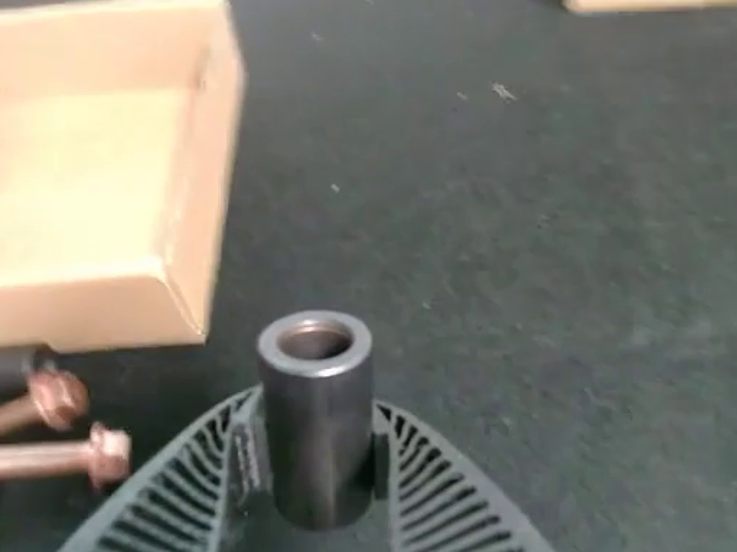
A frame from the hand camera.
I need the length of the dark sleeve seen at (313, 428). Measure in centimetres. 4.5 centimeters
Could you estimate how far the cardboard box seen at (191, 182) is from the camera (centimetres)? 22.6 centimeters
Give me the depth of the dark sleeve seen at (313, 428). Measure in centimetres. 11.8 centimeters
